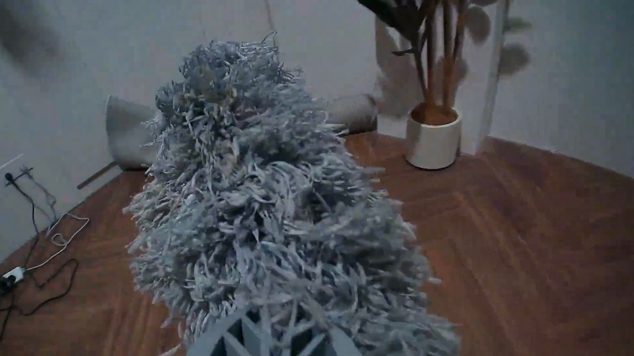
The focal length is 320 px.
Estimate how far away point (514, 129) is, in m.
1.345
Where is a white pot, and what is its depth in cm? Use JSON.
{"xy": [429, 145], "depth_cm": 126.5}
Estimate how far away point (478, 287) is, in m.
0.905
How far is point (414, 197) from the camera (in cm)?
124.3
